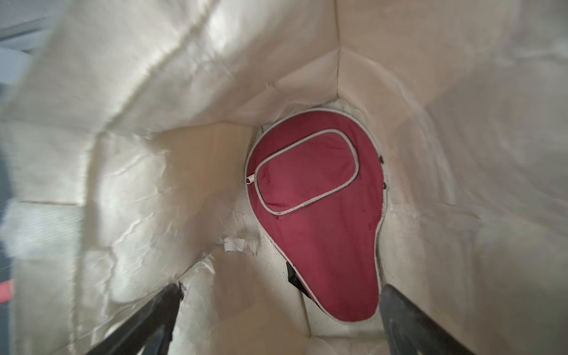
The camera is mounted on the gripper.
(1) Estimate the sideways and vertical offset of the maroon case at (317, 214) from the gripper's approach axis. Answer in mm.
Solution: right by 53 millimetres, then down by 80 millimetres
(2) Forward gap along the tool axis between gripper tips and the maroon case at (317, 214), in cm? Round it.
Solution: 17 centimetres
